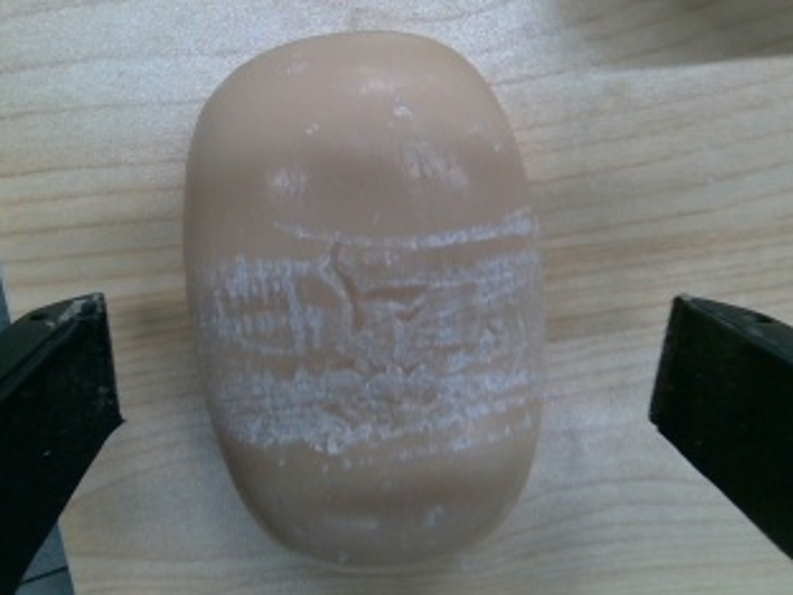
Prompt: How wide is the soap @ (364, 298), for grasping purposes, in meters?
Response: About 0.053m, judging by the image.

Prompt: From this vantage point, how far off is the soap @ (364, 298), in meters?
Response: About 0.079m.

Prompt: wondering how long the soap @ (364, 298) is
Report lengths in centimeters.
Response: Best guess, 8.3cm.

